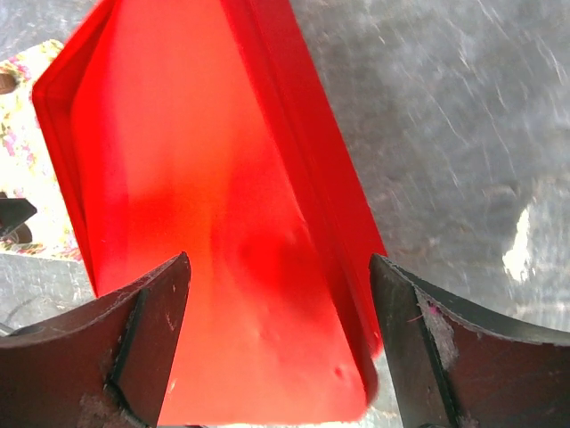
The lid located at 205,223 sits 17.1 cm from the camera.
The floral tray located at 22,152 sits 39.8 cm from the camera.
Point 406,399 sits 10.7 cm from the camera.
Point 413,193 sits 19.8 cm from the camera.
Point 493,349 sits 6.3 cm from the camera.
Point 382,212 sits 20.8 cm from the camera.
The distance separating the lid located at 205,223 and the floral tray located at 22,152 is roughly 35.6 cm.
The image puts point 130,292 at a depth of 10.2 cm.
